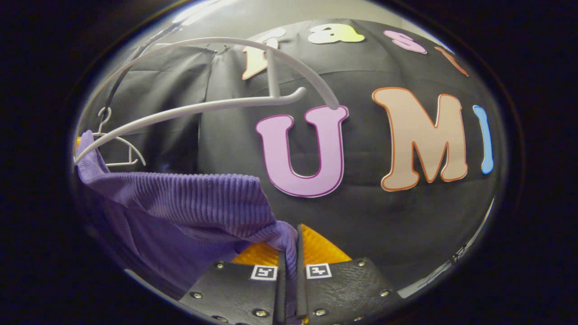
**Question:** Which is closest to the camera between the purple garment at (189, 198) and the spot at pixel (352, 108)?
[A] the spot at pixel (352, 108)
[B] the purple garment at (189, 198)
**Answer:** B

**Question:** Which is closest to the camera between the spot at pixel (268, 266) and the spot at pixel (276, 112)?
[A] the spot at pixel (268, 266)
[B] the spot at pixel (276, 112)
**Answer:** A

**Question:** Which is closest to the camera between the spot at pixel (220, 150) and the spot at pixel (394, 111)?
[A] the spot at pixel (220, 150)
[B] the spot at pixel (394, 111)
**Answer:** B

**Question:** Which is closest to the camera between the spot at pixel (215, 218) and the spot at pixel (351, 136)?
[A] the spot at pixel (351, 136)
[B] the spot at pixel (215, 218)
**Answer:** B

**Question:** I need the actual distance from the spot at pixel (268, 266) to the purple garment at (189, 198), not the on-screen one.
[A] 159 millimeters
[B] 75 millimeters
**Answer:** B

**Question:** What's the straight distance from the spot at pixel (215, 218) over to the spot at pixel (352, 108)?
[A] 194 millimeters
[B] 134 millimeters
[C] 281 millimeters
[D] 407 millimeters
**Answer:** D

